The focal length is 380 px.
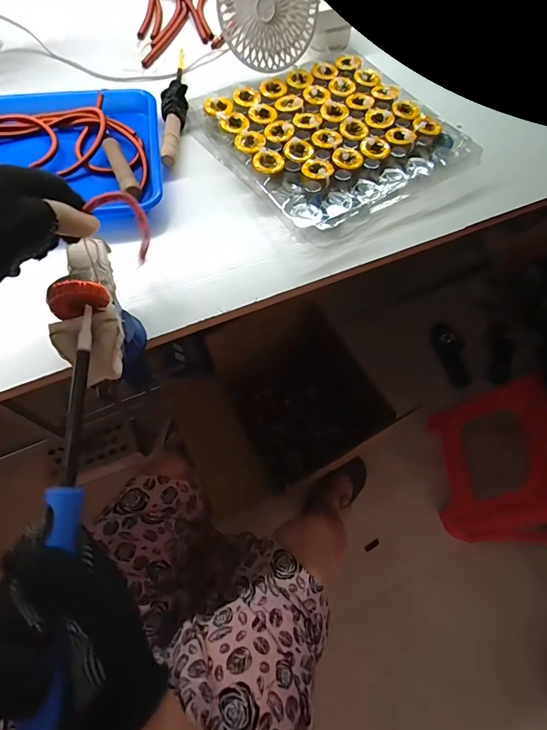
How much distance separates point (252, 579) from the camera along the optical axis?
535 millimetres

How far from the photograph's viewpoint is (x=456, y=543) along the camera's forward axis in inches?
42.55

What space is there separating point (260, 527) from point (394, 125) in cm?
81.3

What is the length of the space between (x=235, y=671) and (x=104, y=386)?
15.06 inches

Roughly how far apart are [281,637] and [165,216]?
557 millimetres

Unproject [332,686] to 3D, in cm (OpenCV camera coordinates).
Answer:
(17.1, 93.2, 109.3)

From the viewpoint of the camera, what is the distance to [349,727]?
1032 millimetres

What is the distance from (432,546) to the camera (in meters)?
1.132

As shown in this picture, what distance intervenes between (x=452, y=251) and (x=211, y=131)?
905 millimetres

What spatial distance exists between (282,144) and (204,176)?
11.2 centimetres

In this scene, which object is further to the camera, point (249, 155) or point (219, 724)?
point (249, 155)

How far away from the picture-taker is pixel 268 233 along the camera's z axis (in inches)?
18.76

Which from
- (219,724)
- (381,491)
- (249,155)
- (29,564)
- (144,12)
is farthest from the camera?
(381,491)

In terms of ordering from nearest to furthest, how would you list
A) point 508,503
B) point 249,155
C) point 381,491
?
1. point 249,155
2. point 508,503
3. point 381,491

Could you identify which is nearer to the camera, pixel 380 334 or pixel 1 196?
pixel 1 196

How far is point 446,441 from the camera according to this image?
110.7 cm

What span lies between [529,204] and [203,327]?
470 millimetres

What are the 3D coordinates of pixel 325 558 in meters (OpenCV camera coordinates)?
(0.084, 0.314, 0.610)

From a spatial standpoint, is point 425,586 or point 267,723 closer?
point 267,723

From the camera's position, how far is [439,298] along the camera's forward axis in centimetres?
120.3

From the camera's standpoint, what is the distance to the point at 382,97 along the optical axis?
0.545 meters

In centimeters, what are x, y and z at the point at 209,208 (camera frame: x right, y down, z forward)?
(-8.2, -20.3, 48.8)

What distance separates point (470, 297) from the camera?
1346mm
